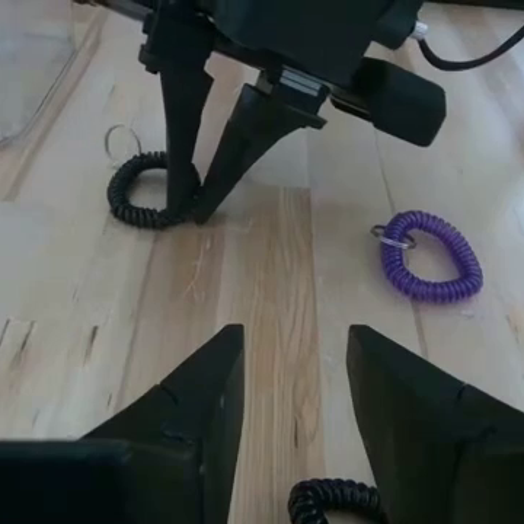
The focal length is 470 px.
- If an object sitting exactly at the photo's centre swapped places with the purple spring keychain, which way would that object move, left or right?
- Right
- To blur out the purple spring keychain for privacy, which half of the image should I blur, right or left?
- Right
